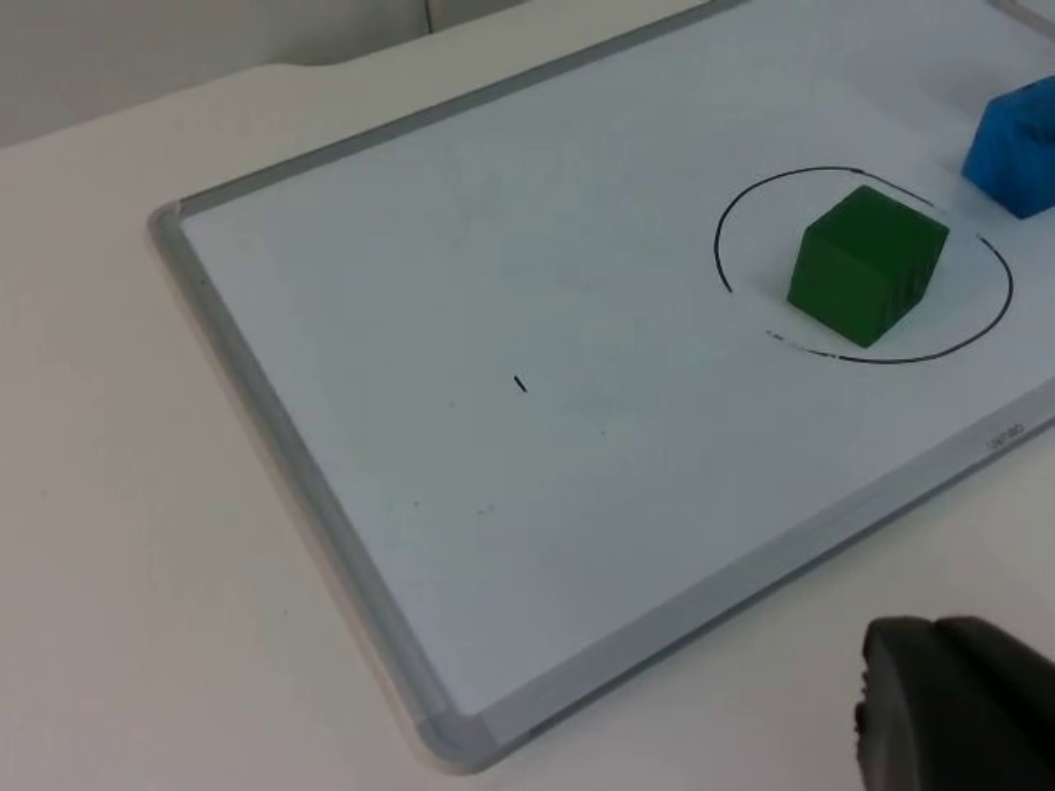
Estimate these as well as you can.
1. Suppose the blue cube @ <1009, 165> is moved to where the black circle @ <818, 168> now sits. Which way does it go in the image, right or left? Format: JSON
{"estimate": "left"}
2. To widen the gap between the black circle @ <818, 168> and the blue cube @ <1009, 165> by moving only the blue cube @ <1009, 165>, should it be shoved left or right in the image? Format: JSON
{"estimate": "right"}
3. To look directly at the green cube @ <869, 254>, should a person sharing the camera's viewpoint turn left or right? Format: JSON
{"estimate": "right"}
